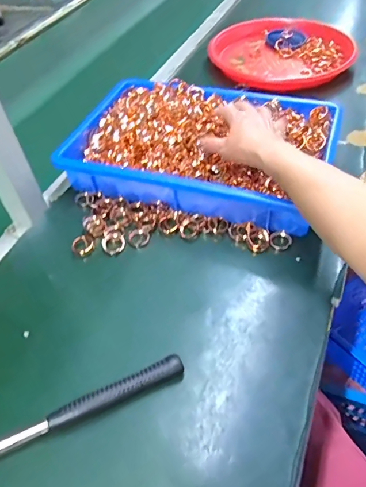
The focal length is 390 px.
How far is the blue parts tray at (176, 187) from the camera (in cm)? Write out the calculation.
Edge pixels: (91, 112), (329, 162)
Actual size ~ 36.1 cm
Size in the image = sqrt((329 - 91)**2 + (162 - 112)**2) = 243 px
Depth = focal length * actual size / size in the image = 390 * 36.1 / 243 = 57.9 cm
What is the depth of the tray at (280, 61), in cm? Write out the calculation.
Edge pixels: (207, 55), (357, 55)
Actual size ~ 31.3 cm
Size in the image = 357 - 207 = 150 px
Depth = focal length * actual size / size in the image = 390 * 31.3 / 150 = 81.4 cm
